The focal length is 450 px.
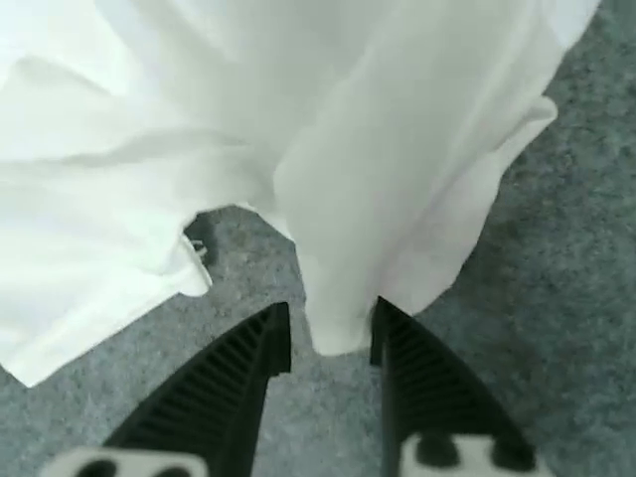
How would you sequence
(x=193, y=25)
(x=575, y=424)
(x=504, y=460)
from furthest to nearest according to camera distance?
(x=575, y=424)
(x=193, y=25)
(x=504, y=460)

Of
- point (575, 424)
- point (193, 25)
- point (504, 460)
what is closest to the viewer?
point (504, 460)

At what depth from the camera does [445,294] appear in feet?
0.589

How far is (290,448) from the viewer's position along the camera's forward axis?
0.648ft

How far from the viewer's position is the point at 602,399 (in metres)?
0.177

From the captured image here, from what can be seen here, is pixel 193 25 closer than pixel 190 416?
No

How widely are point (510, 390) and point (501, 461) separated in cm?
12.4

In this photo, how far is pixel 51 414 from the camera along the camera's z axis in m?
0.205

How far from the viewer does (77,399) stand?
0.664 ft

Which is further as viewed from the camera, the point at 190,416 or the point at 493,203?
the point at 493,203

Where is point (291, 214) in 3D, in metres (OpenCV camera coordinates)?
(-0.009, -0.009, 0.164)

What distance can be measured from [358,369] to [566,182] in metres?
0.109

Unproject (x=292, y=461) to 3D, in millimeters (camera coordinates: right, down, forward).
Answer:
(-10, 98, 199)

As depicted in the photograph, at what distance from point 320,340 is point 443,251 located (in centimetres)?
6.2

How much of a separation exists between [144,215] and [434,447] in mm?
138

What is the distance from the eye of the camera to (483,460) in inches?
2.83

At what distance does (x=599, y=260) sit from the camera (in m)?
0.173

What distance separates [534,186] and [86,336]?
0.192 metres

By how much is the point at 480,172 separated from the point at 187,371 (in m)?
0.112

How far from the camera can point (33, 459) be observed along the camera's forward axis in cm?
21.3

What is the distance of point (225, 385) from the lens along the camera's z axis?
9.5 centimetres

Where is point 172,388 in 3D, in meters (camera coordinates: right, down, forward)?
(-0.030, 0.031, 0.093)

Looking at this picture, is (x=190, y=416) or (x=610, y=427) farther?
(x=610, y=427)
